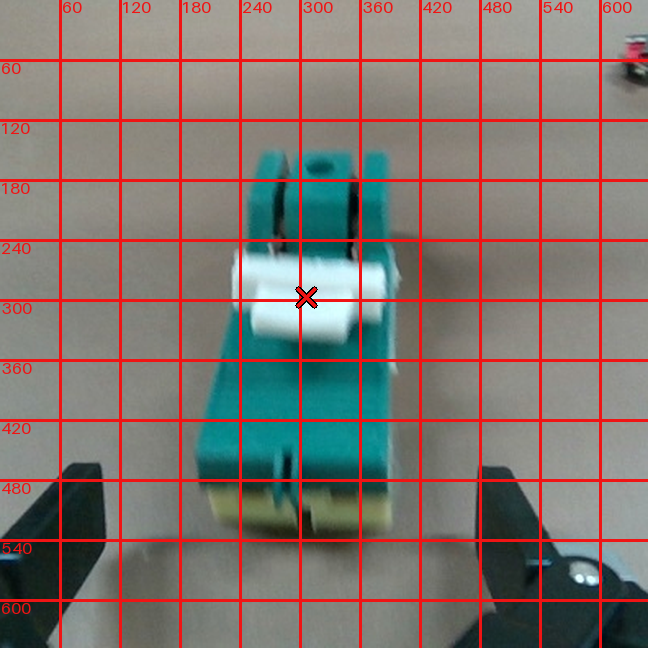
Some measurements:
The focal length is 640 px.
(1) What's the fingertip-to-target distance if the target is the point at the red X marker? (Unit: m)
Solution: 0.054 meters
